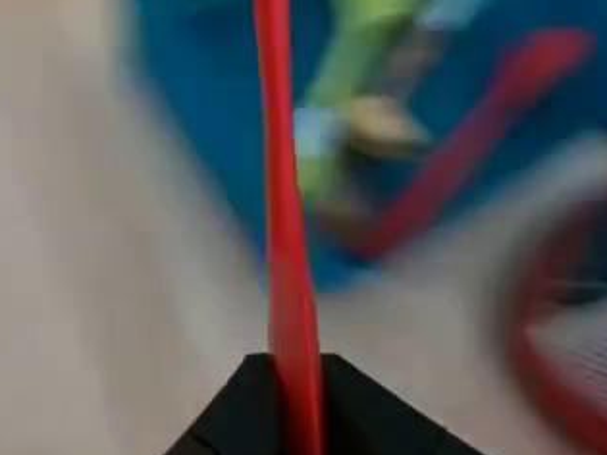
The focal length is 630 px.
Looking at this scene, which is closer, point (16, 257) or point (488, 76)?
point (16, 257)

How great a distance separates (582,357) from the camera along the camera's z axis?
0.29 meters

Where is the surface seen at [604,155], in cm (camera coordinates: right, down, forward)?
(17.5, -4.1, 39.1)

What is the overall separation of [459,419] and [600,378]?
0.07m

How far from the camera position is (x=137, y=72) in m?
0.32

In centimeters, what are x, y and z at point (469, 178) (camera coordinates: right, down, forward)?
(8.8, -2.6, 34.9)

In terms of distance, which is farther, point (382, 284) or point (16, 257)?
point (382, 284)

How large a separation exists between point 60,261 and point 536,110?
0.28 metres

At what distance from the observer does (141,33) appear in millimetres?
315

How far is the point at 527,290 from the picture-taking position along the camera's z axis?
1.071 ft

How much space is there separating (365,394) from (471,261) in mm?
273

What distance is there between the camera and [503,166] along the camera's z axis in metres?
0.36

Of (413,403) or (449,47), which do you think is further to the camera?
(449,47)

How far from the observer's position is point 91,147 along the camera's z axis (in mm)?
306

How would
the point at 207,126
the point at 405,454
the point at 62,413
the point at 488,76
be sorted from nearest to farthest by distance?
1. the point at 405,454
2. the point at 62,413
3. the point at 207,126
4. the point at 488,76

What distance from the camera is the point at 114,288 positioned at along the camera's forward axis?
28.3 cm

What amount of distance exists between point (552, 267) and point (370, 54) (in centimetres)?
14.8

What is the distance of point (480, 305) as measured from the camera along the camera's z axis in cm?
33.9

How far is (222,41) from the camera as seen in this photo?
33.3 centimetres

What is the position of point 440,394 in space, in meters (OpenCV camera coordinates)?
(0.067, 0.084, 0.315)

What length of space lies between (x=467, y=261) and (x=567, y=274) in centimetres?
5.2

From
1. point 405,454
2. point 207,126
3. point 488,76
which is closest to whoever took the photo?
point 405,454

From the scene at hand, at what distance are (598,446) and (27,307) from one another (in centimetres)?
27.7
